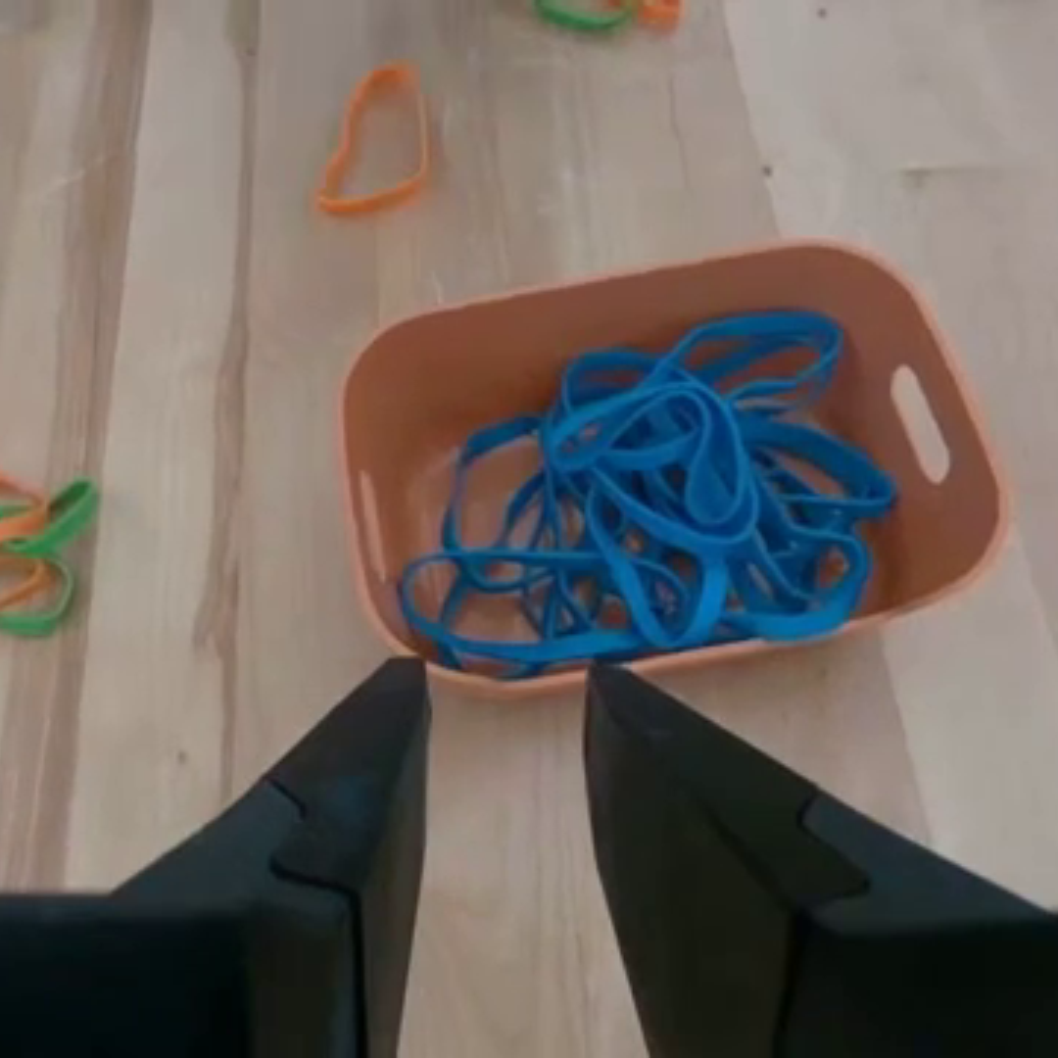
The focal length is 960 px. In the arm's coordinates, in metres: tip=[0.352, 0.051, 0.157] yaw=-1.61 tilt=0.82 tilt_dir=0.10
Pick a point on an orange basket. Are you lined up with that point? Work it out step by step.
Orange basket: at (456, 371)
Where the gripper would land if it went straight down: (553, 865)
Error right in the image ≈ -0.020 m
Error up in the image ≈ 0.132 m
Image right, in the arm's axes = (cos(yaw), sin(yaw)) = (cos(-1.61), sin(-1.61)) = (-0.039, -0.999)
Image up, in the arm's axes = (-sin(yaw), cos(yaw)) = (0.999, -0.039)
Move = error right * image right + error up * image up = -0.020 * (-0.039, -0.999) + 0.132 * (0.999, -0.039) = (0.133, 0.015) m
Goal = tip + move = (0.352, 0.051) + (0.133, 0.015) = (0.485, 0.066) m
Distance to move = sqrt(0.133^2 + 0.015^2) = 0.134 m
Lined up (within 0.02 m)? 0.134 >= 0.02, so no
